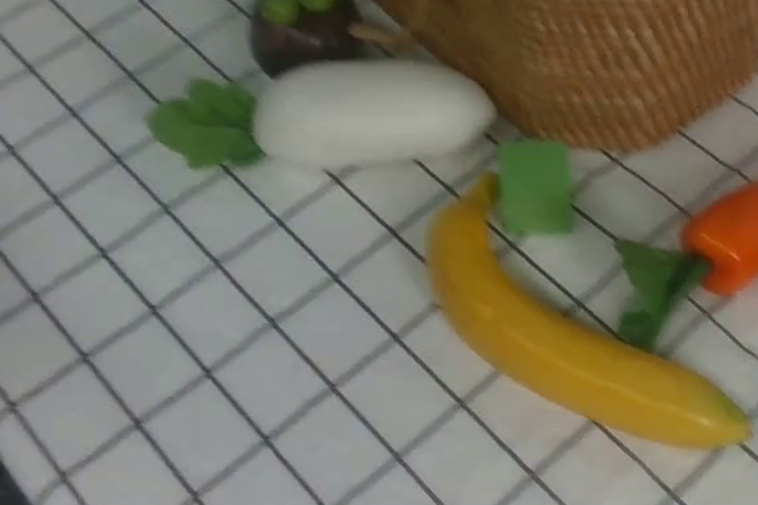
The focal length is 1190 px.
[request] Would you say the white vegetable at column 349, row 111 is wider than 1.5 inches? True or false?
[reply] true
